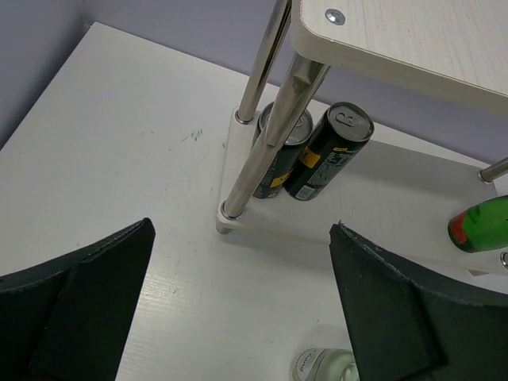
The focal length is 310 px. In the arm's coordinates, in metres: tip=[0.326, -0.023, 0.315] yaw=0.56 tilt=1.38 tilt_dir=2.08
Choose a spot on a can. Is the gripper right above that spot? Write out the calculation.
Can: pixel (344, 128)
Where the gripper would land: (185, 309)
Error right in the image ≈ 0.129 m
Error up in the image ≈ 0.160 m
Image right, in the arm's axes = (cos(yaw), sin(yaw)) = (cos(0.56), sin(0.56)) = (0.847, 0.531)
Image up, in the arm's axes = (-sin(yaw), cos(yaw)) = (-0.531, 0.847)
Move = error right * image right + error up * image up = 0.129 * (0.847, 0.531) + 0.160 * (-0.531, 0.847) = (0.024, 0.204) m
Target = tip + move = (0.326, -0.023) + (0.024, 0.204) = (0.350, 0.181) m
Distance to move = sqrt(0.024^2 + 0.204^2) = 0.205 m
Lined up (within 0.02 m)? 0.205 >= 0.02, so no
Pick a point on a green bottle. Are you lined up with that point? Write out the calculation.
Green bottle: pixel (479, 229)
Where the gripper would land: (185, 309)
Error right in the image ≈ 0.396 m
Error up in the image ≈ 0.114 m
Image right, in the arm's axes = (cos(yaw), sin(yaw)) = (cos(0.56), sin(0.56)) = (0.847, 0.531)
Image up, in the arm's axes = (-sin(yaw), cos(yaw)) = (-0.531, 0.847)
Move = error right * image right + error up * image up = 0.396 * (0.847, 0.531) + 0.114 * (-0.531, 0.847) = (0.275, 0.307) m
Target = tip + move = (0.326, -0.023) + (0.275, 0.307) = (0.601, 0.284) m
Distance to move = sqrt(0.275^2 + 0.307^2) = 0.412 m
Lined up (within 0.02 m)? 0.412 >= 0.02, so no
